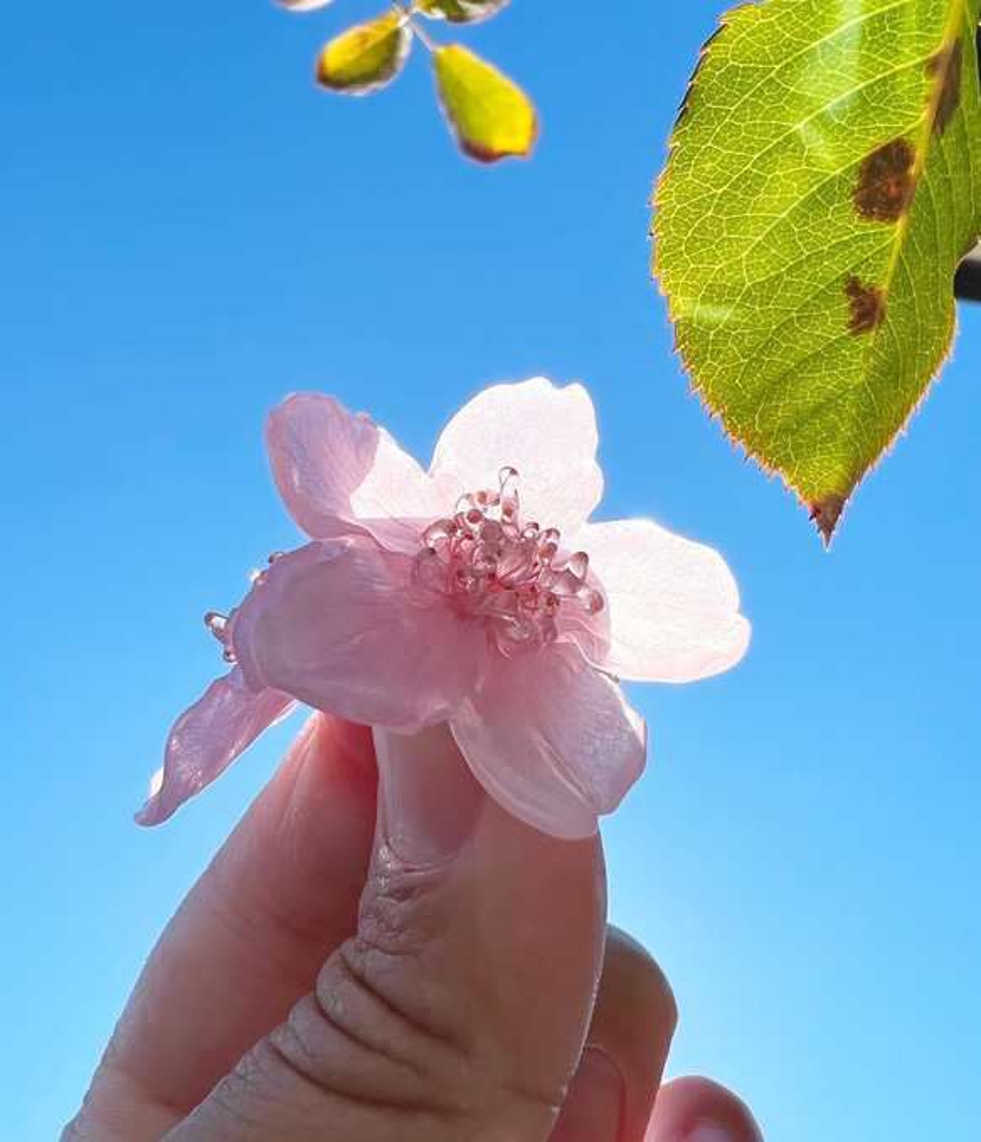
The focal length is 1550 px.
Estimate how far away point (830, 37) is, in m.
0.108
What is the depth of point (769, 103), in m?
0.110
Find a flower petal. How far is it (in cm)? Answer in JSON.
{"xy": [357, 636], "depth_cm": 13.3}
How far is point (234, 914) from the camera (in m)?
0.186
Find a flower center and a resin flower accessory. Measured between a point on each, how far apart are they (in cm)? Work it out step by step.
Flower center: pixel (503, 571), depth ≈ 14.1 cm
Resin flower accessory: pixel (465, 606), depth ≈ 13.9 cm
Offset in the image plane ≈ 0.5 cm
Depth offset = 14.1 - 13.9 = 0.2 cm
Total distance = sqrt(offset in the image plane^2 + depth offset^2) = sqrt(0.5^2 + 0.2^2) = 0.5 cm
